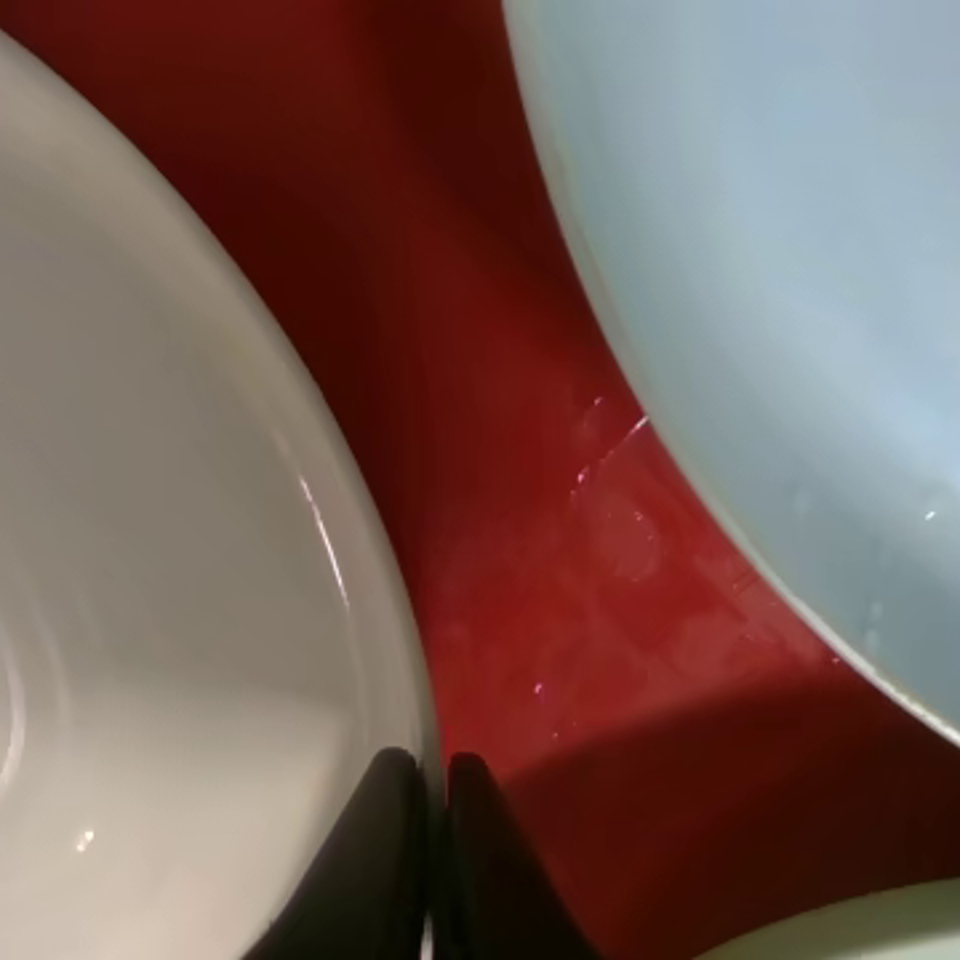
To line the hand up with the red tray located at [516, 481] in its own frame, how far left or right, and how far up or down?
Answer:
Go 0.4 inches right and 1.1 inches up.
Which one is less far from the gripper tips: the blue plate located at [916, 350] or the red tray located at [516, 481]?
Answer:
The red tray sits closer.
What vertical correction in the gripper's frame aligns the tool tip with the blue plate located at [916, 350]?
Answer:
It's 1.9 inches up.
